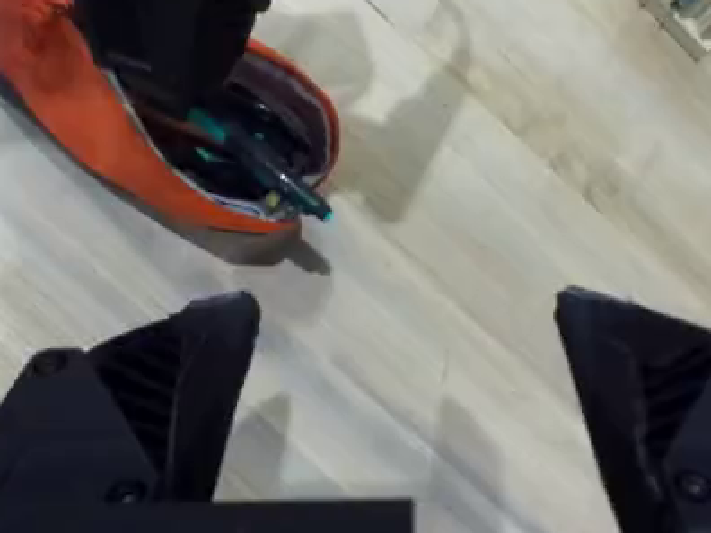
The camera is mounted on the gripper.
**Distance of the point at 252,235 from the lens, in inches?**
17.8 inches

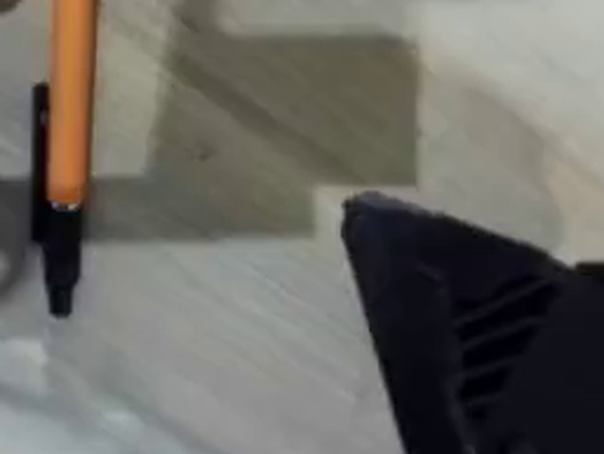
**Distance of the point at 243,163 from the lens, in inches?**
9.1 inches

